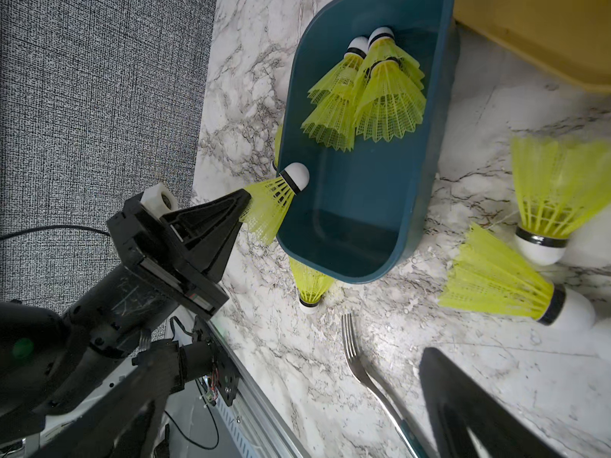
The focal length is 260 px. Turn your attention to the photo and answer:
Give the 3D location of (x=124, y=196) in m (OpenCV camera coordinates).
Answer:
(-0.467, -0.078, 0.636)

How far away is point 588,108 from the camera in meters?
0.177

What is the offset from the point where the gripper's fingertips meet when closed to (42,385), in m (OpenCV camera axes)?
(-0.146, 0.035, 0.044)

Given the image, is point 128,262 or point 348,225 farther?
point 348,225

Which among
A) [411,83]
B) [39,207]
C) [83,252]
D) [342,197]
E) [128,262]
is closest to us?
[128,262]

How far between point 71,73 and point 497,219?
30.37 inches

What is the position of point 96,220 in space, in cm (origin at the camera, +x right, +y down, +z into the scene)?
(-51.9, -2.0, 60.9)

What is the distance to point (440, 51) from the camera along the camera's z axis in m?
0.176

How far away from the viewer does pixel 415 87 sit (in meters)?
0.231

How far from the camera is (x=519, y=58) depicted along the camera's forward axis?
201 mm

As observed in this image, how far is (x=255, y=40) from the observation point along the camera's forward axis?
472mm

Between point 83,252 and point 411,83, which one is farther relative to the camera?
point 83,252

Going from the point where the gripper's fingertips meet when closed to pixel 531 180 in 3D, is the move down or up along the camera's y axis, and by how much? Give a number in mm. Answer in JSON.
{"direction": "up", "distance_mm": 76}

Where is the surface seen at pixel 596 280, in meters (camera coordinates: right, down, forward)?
(0.186, 0.031, 0.174)

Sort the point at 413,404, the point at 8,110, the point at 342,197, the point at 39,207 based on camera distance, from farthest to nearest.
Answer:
the point at 39,207 → the point at 8,110 → the point at 342,197 → the point at 413,404

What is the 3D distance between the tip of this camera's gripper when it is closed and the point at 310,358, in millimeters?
277

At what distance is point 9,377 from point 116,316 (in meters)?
0.058

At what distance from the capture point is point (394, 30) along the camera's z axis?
0.823 ft

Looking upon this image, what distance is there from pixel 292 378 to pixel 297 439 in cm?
7.3

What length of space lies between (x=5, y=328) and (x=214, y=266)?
11.9 cm

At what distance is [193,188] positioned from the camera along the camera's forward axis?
2.171 ft

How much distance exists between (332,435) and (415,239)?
0.831 ft

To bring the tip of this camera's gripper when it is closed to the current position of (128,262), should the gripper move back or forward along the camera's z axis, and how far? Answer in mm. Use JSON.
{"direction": "forward", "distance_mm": 72}

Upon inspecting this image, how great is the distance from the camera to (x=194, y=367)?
497 mm

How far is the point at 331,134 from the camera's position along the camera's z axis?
0.288m

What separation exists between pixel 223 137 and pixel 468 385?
57.2 cm

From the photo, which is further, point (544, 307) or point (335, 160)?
point (335, 160)
